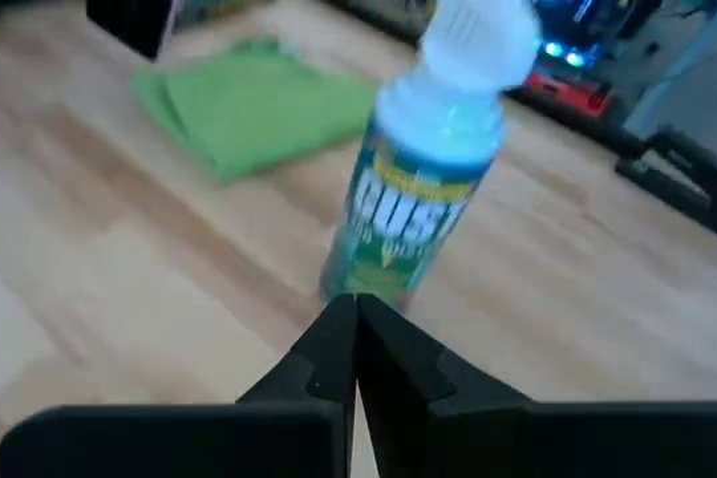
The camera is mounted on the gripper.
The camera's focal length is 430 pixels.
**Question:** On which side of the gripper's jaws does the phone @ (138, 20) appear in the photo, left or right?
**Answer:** left

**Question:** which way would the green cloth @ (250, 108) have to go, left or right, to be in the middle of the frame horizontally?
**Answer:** right

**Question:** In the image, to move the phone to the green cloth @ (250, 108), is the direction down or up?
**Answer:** down

